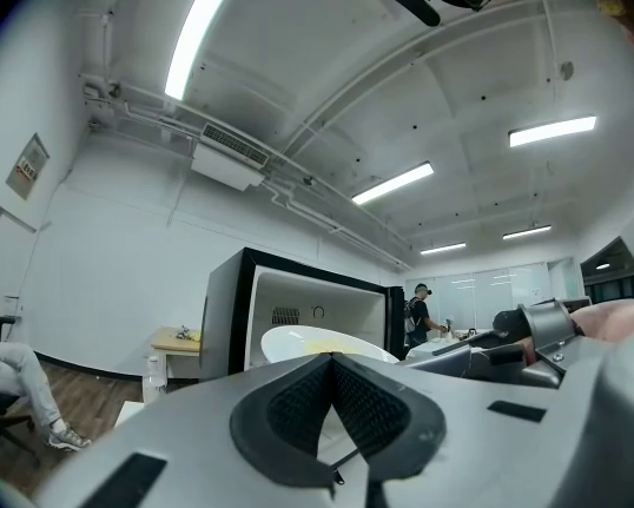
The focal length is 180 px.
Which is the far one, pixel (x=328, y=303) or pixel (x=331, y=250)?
Pixel (x=331, y=250).
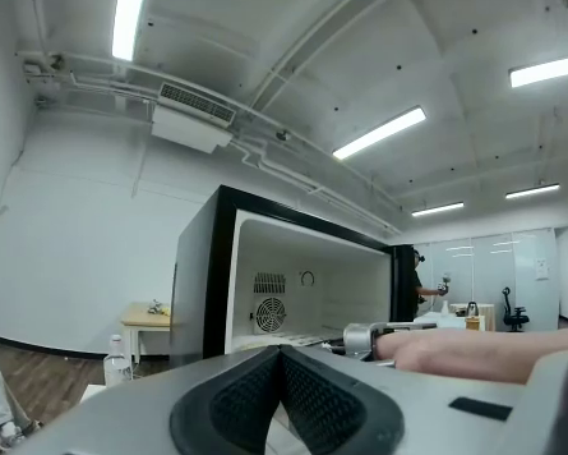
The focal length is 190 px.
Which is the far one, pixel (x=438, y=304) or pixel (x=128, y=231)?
Pixel (x=438, y=304).
